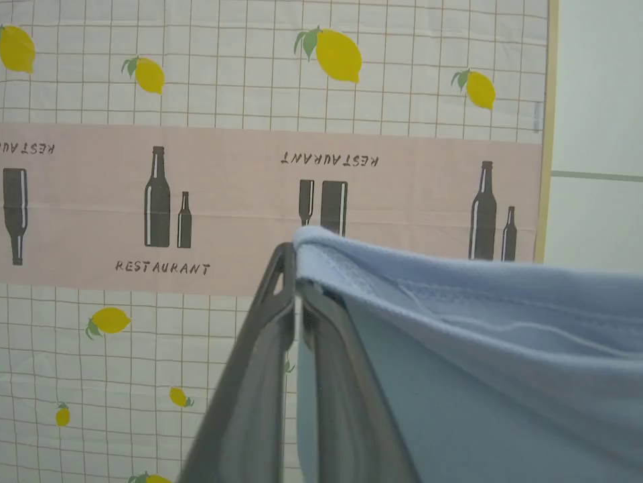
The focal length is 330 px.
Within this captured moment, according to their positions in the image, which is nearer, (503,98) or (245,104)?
(245,104)

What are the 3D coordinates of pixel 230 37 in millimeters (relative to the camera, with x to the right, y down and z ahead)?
(-163, -365, 552)

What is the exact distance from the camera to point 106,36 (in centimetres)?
52.6

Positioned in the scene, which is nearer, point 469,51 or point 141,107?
point 141,107

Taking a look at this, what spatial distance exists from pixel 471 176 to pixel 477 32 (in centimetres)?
26.0

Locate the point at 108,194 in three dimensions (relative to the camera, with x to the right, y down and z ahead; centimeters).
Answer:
(-39.2, -8.6, 55.4)

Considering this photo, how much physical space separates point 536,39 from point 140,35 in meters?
0.72

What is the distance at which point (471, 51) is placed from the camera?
60.2 centimetres

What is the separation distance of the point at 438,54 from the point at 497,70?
114 mm

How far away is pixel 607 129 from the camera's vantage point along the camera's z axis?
2.809ft

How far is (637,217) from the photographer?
883mm

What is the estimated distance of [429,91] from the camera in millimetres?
600

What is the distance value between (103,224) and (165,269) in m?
0.14

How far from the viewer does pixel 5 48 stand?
1.657ft

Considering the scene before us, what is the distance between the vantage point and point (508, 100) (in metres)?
0.62

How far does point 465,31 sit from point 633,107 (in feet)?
1.94

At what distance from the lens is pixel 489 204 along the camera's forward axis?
2.075 feet

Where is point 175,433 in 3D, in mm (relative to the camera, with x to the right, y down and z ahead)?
(-283, 375, 611)

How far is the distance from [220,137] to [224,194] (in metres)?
0.10

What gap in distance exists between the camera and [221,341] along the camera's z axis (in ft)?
1.98

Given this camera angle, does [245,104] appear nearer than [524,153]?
Yes
